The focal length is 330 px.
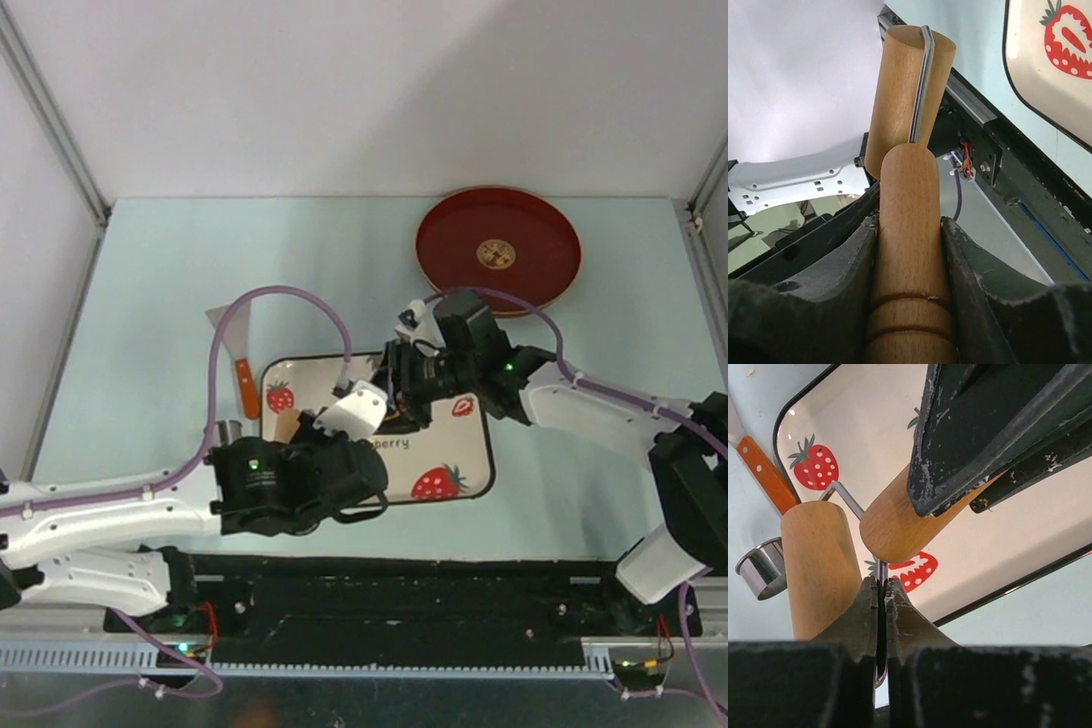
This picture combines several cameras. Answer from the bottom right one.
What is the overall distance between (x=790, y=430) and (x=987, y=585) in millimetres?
252

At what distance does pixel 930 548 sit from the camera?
29.6 cm

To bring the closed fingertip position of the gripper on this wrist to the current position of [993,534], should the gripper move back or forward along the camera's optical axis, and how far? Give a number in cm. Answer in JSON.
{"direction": "forward", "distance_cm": 13.2}

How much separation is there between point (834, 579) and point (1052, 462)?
0.105 metres

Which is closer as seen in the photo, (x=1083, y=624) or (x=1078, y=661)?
(x=1078, y=661)

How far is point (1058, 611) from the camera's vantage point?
0.268 metres

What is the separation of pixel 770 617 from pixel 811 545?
0.231 meters

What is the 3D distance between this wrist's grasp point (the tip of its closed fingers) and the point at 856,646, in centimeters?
7.3

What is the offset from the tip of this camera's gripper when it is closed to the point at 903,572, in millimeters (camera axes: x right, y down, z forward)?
(5, 6, 155)

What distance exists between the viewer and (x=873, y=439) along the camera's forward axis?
314 mm

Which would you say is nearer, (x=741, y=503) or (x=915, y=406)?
(x=915, y=406)

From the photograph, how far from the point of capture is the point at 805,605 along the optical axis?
5.98 inches

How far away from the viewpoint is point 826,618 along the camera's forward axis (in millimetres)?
148

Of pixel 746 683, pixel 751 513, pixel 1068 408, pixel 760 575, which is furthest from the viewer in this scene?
pixel 751 513

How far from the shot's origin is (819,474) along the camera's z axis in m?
0.330

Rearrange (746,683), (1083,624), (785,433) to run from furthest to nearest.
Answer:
(785,433)
(1083,624)
(746,683)

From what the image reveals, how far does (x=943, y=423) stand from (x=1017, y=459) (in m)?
0.032

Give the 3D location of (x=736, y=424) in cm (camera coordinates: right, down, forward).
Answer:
(-20.3, -14.3, 36.7)

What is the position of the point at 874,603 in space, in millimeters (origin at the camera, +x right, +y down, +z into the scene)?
(-12, 20, 111)

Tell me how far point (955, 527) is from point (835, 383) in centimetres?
19.3

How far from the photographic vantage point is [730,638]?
37.0cm

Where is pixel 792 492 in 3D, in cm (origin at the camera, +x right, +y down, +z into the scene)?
(-12.2, -5.6, 33.1)

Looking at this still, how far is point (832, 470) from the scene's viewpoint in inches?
12.86

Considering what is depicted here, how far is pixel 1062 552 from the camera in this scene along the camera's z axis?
26.5cm

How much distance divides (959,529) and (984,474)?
19.8 centimetres

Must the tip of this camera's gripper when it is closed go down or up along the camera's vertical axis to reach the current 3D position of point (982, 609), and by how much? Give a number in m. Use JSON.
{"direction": "down", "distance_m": 0.035}

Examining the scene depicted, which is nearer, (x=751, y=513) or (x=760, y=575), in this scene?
(x=760, y=575)
